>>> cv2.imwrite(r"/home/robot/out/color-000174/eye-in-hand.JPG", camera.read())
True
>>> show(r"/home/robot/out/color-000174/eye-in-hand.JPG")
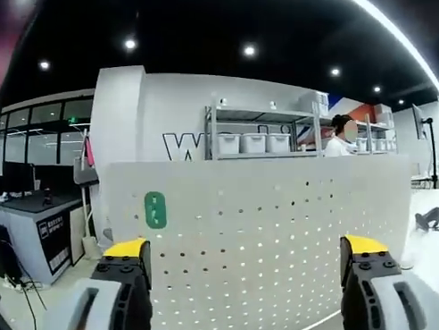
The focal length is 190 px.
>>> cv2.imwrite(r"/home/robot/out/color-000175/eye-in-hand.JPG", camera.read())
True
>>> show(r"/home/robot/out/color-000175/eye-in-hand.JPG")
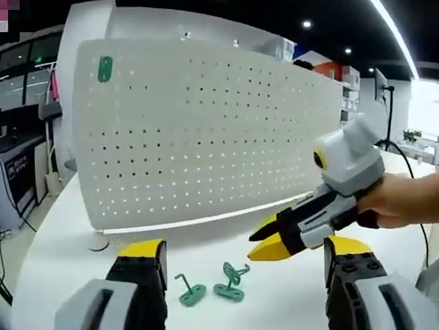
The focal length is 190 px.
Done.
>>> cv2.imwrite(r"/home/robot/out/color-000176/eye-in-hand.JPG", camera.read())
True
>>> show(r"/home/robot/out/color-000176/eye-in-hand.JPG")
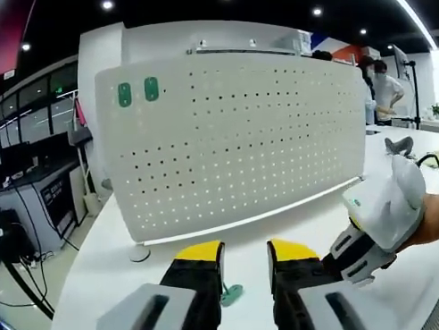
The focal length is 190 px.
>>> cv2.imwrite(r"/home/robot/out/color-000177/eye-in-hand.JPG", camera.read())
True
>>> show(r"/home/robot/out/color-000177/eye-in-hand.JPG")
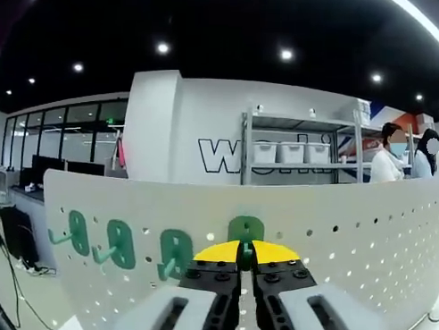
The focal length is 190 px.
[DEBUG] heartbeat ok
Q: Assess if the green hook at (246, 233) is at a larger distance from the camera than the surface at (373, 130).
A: No.
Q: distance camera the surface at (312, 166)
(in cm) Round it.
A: It's 196 centimetres away.
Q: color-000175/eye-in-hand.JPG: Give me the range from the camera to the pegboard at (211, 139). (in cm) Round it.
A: The camera is 37 centimetres from the pegboard at (211, 139).
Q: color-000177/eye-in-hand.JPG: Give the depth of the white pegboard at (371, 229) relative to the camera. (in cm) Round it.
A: Close to 13 centimetres.
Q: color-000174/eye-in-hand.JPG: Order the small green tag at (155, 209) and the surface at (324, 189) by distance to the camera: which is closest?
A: Looks like the small green tag at (155, 209).
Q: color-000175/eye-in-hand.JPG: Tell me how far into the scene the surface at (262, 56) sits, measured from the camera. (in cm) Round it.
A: Roughly 35 centimetres from the viewpoint.
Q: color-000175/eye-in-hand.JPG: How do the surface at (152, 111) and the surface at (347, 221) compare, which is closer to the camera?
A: The surface at (347, 221) is closest.
